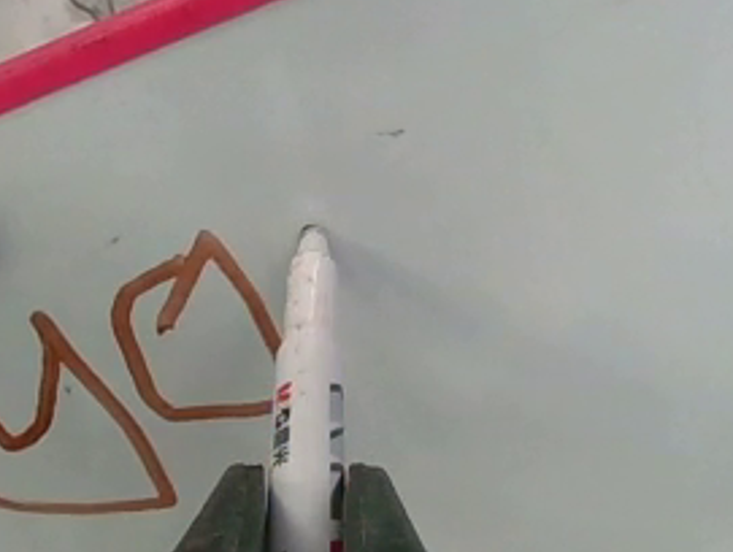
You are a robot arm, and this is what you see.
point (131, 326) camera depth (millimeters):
187
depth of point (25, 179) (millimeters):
171
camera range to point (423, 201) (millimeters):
180
